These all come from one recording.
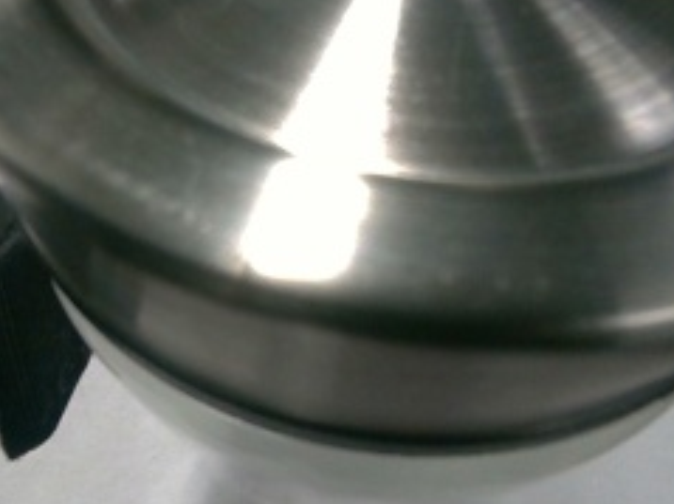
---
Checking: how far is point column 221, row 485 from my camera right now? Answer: 16.4 centimetres
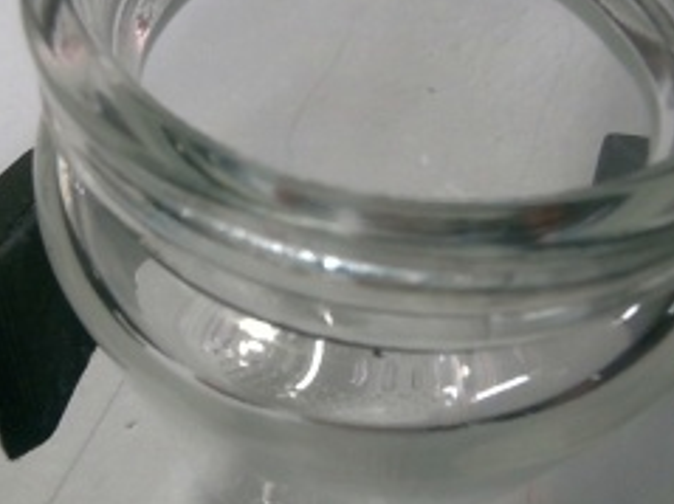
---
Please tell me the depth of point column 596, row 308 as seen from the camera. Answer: 8.0 centimetres
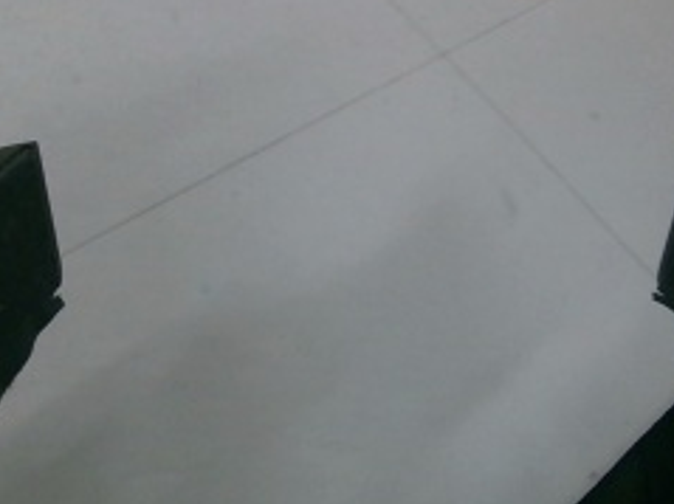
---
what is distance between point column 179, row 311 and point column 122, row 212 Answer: 2.8 centimetres
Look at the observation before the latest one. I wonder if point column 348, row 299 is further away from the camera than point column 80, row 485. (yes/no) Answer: no
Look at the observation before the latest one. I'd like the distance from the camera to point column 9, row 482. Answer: 15.9 centimetres
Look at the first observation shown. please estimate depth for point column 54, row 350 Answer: 8.3 centimetres
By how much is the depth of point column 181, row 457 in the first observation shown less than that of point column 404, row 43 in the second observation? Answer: 7.5 centimetres
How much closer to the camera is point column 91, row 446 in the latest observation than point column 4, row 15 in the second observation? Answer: 11.7 centimetres
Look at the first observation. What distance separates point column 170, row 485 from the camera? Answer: 16.2 centimetres
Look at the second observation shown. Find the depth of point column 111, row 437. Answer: 16.7 centimetres
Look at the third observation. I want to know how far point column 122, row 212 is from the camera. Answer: 13.9 centimetres
